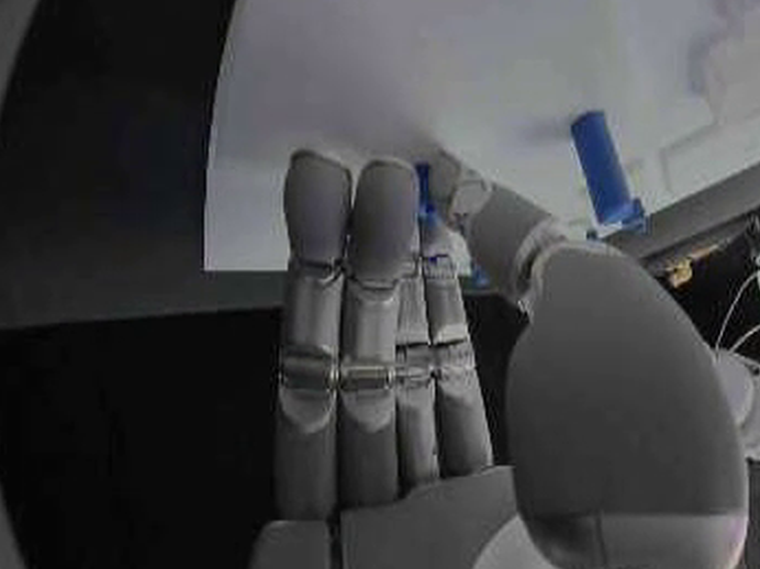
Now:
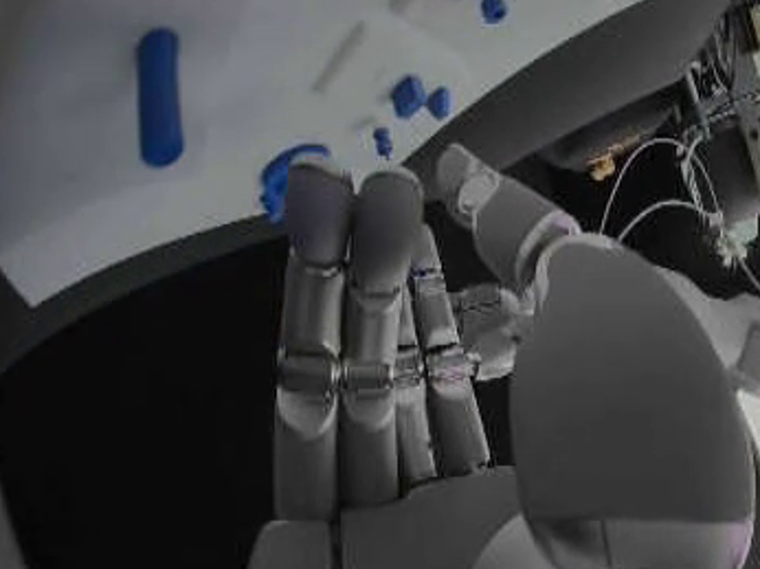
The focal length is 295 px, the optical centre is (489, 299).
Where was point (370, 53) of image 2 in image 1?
[627, 179]
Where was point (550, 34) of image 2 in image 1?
[716, 177]
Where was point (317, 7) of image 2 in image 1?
[633, 142]
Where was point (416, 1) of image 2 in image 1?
[674, 153]
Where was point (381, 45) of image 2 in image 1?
[636, 175]
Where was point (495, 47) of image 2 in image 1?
[684, 185]
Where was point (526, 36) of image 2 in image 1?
[703, 179]
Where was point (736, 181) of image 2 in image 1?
out of view
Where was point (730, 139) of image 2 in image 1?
out of view
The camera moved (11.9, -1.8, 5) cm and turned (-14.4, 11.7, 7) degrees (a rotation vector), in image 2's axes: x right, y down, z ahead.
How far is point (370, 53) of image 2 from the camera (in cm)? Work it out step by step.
In image 1: (627, 179)
Lens distortion: too large to triangulate
Depth by eye ≈ 14.0 cm
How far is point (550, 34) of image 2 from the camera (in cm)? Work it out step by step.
In image 1: (716, 177)
Lens distortion: too large to triangulate
Depth by eye ≈ 20.2 cm
